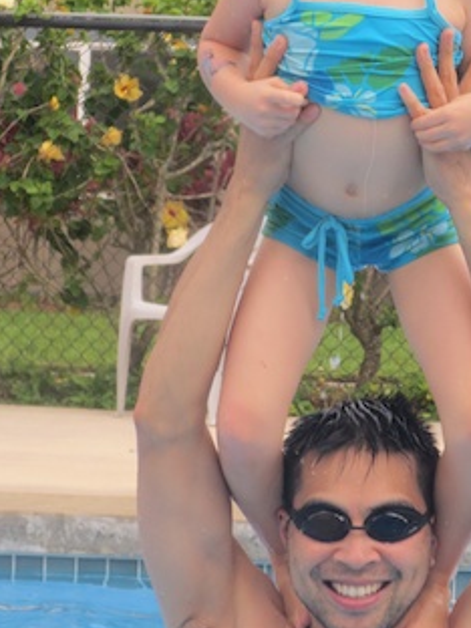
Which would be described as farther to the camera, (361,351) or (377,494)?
(361,351)

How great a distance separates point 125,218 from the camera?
9110 mm

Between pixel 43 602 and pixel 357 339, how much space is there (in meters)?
3.38

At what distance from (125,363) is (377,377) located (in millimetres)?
1217

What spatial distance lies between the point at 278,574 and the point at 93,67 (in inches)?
257

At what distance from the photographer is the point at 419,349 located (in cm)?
251

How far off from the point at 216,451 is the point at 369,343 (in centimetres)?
640

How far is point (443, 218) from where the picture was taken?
262 centimetres

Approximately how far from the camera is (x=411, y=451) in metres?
2.52

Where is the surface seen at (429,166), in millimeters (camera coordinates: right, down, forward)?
(257, -196, 2487)

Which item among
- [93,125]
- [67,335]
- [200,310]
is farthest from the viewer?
[67,335]

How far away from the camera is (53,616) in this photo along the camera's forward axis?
5867mm

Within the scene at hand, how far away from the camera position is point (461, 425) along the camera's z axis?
2383 millimetres

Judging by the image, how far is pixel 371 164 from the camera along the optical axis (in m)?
2.57

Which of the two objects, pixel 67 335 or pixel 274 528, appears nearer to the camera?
pixel 274 528

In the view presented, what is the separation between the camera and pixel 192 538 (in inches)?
97.6

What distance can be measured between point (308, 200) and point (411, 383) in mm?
6260

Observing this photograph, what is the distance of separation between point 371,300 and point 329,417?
21.0 ft

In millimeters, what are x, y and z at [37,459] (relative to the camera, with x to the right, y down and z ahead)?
(-729, 536, 6990)

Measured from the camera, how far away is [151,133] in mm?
8840

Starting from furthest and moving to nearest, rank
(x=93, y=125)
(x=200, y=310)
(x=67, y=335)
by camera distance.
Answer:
(x=67, y=335) > (x=93, y=125) > (x=200, y=310)

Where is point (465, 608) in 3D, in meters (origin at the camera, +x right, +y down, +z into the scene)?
(0.32, 0.40, 2.59)

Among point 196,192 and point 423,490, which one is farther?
point 196,192
